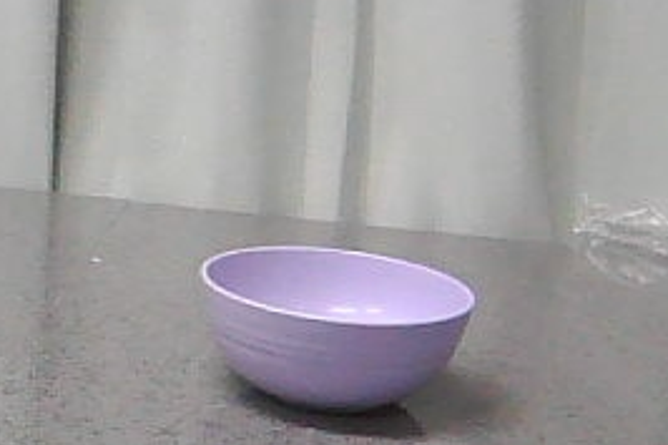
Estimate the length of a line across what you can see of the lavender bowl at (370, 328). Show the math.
True size ≈ 11.5 cm
Edges: (214, 328), (463, 328)
Size in pixels = 463 - 214 = 249 px
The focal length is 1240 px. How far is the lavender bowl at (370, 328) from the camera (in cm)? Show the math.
Depth = focal length · true size / size in pixels = 1240 · 11.5 / 249 = 57.3 cm
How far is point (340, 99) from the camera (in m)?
1.027
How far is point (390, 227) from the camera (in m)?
1.043
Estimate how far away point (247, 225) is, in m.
0.989
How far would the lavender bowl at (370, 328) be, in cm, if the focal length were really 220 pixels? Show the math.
Depth = focal length · true size / size in pixels = 220 · 11.5 / 249 = 10.2 cm
